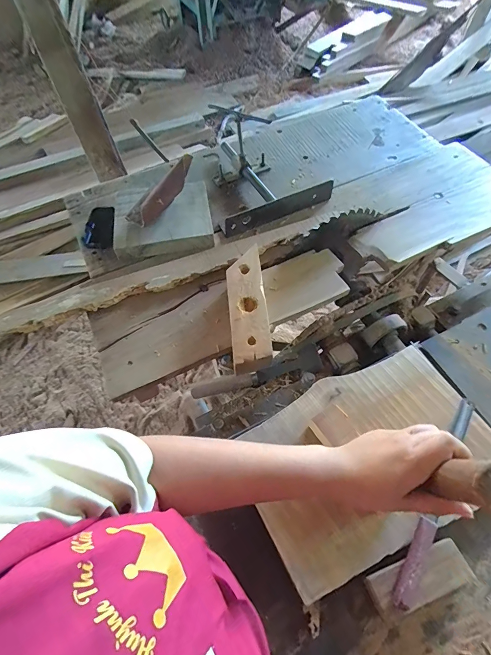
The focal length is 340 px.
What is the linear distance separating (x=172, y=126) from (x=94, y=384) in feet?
5.45

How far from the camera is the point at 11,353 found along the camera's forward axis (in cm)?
166.7

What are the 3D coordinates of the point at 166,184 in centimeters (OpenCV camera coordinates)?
(-15.5, -28.1, 67.2)

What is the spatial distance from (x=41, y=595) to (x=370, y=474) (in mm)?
251

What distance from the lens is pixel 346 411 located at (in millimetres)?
538

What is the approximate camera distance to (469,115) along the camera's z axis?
6.202ft

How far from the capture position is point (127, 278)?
64.2 centimetres

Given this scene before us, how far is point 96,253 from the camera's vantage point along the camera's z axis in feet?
2.31

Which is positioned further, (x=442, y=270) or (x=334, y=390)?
(x=442, y=270)

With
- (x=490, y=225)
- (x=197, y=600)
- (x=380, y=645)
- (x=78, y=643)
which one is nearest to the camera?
(x=78, y=643)

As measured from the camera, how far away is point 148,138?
2.09 m

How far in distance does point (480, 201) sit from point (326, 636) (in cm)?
83.7

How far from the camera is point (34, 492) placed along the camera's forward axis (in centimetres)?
21.0

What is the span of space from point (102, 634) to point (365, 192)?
2.733ft

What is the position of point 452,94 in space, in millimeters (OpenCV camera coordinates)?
(1234, -1388, 2041)

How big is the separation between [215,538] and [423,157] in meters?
0.92

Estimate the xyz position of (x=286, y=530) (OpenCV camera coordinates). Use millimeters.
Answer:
(57, 281, 474)

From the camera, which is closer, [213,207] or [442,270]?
[213,207]

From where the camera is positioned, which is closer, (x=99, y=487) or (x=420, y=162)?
(x=99, y=487)

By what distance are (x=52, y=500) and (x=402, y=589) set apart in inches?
16.44

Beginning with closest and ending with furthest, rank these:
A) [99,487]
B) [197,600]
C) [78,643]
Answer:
[78,643]
[197,600]
[99,487]

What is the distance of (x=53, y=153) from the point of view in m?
2.12

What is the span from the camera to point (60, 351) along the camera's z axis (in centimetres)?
157.8
